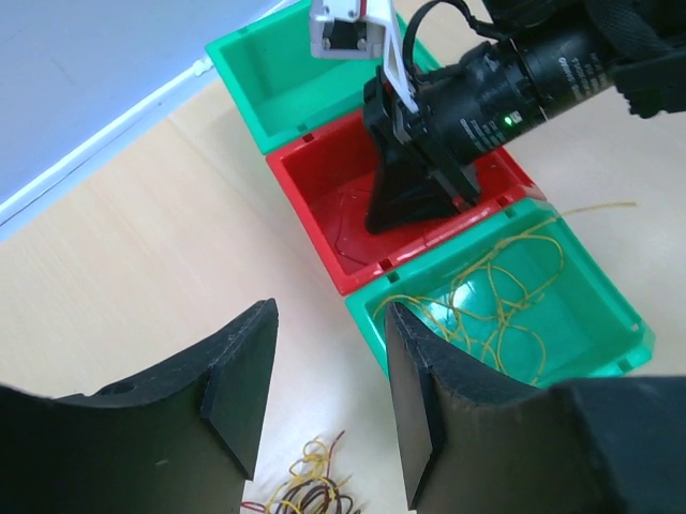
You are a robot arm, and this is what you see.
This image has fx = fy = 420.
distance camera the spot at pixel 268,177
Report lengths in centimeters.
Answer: 38.5 cm
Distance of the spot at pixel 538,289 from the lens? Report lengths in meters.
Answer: 0.330 m
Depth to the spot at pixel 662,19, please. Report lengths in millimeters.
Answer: 183 mm
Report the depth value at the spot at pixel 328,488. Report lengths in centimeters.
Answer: 29.9 cm
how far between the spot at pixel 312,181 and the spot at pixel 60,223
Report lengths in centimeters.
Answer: 24.4 cm
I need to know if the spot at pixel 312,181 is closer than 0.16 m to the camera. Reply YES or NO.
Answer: NO
